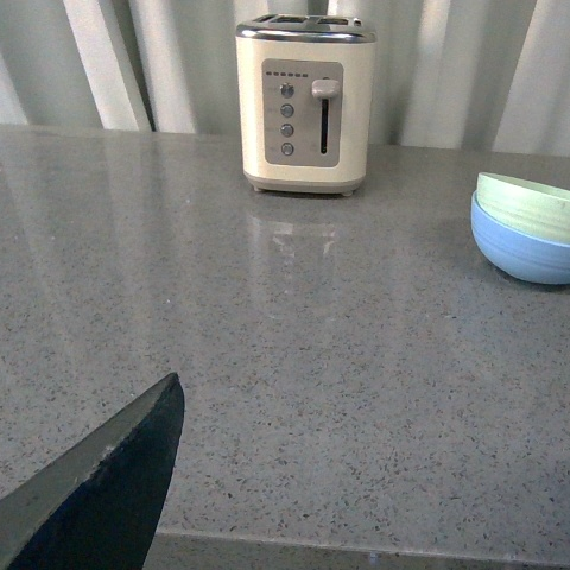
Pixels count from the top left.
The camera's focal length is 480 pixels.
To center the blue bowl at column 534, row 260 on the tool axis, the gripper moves 15 cm to the right and 10 cm down.
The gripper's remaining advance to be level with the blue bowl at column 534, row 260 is 26 cm.
